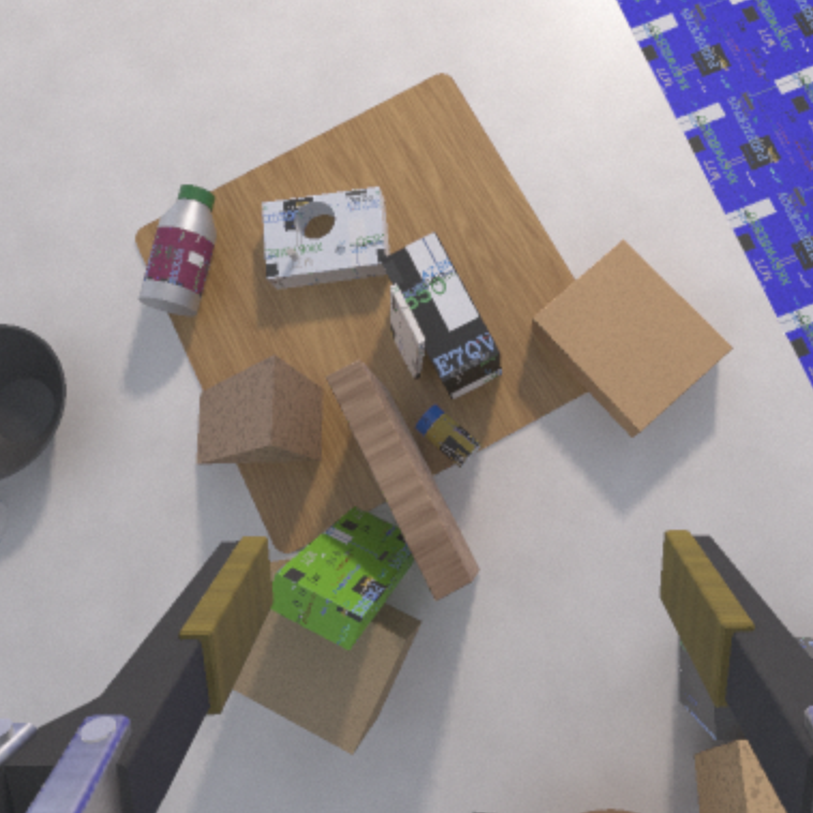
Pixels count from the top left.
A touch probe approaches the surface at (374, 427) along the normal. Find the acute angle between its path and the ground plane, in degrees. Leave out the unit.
90
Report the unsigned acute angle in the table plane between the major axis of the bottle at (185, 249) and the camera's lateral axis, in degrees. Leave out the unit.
79
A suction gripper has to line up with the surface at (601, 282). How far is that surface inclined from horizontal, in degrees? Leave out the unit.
0
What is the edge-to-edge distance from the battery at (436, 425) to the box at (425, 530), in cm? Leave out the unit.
0.6
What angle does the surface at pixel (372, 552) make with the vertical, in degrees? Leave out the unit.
22
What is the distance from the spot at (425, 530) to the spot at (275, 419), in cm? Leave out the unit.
12.8
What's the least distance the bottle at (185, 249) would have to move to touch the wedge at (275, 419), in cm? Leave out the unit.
6.8
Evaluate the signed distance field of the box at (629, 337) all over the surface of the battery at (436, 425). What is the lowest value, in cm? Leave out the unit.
9.6
